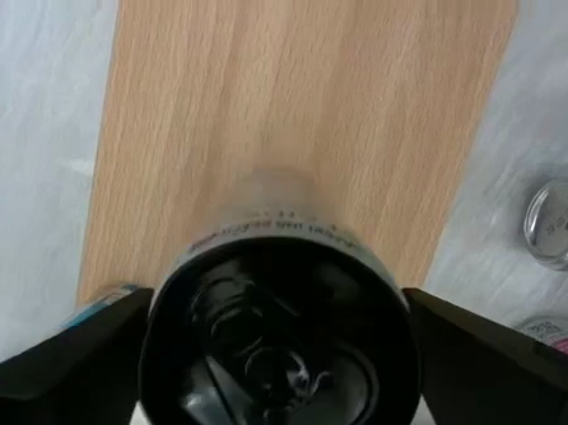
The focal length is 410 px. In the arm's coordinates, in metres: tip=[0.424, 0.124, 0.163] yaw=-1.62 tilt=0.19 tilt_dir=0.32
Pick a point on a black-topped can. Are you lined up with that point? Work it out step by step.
Black-topped can: at (278, 350)
Spot straight below the gripper: (273, 304)
Error right in the image ≈ 0.001 m
Error up in the image ≈ 0.002 m
Image right, in the arm's axes = (cos(yaw), sin(yaw)) = (cos(-1.62), sin(-1.62)) = (-0.049, -0.999)
Image up, in the arm's axes = (-sin(yaw), cos(yaw)) = (0.999, -0.049)
Move = error right * image right + error up * image up = 0.001 * (-0.049, -0.999) + 0.002 * (0.999, -0.049) = (0.002, -0.001) m
Goal = tip + move = (0.424, 0.124) + (0.002, -0.001) = (0.426, 0.123) m
Distance to move = sqrt(0.002^2 + (-0.001)^2) = 0.002 m
Lined up (within 0.02 m)? 0.002 < 0.02, so yes
